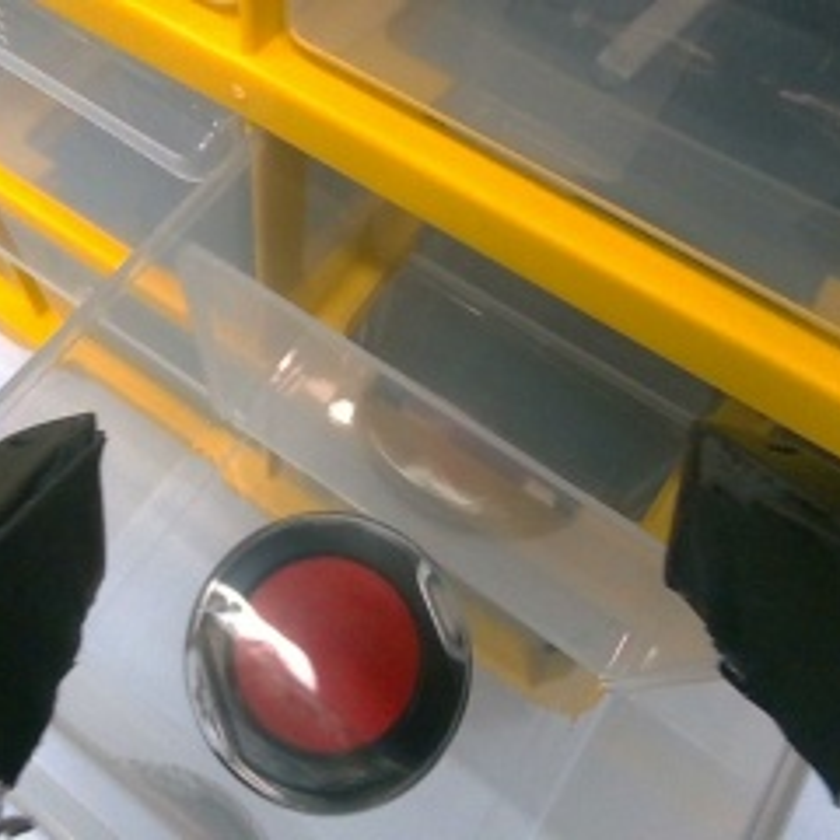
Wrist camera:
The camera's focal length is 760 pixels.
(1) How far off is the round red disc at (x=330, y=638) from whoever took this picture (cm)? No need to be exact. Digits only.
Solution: 17
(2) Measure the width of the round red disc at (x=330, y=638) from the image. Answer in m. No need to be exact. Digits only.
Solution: 0.04
